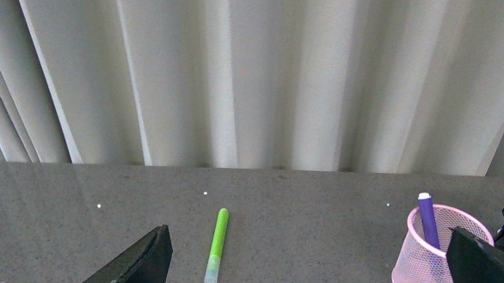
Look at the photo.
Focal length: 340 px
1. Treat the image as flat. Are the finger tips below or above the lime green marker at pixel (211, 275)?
above
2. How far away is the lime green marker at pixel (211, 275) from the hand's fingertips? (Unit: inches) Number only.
13.8
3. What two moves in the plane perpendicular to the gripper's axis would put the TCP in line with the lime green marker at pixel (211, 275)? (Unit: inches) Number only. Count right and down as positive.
[-3.4, 10.1]
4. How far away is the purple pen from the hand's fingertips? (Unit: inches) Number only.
13.3
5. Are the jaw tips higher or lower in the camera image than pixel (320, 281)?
higher
